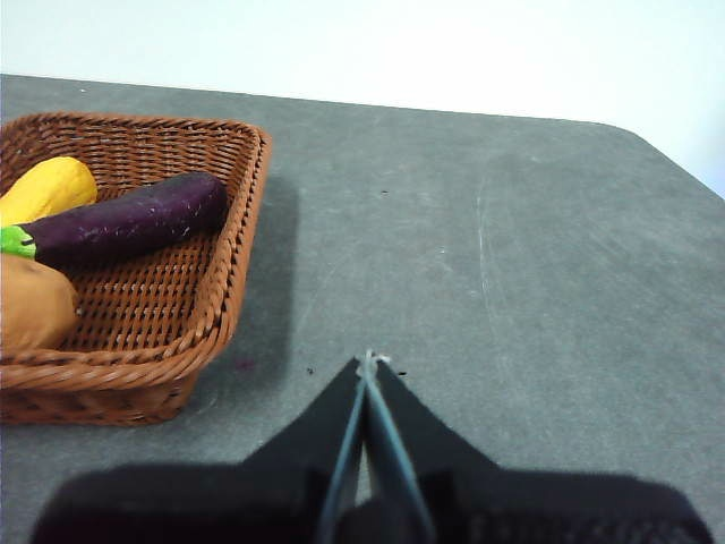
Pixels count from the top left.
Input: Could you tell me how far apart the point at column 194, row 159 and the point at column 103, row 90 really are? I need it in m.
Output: 0.340
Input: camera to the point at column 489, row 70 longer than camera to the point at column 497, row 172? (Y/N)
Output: Y
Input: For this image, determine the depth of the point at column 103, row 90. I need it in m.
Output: 0.659
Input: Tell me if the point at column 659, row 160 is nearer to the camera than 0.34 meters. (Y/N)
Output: N
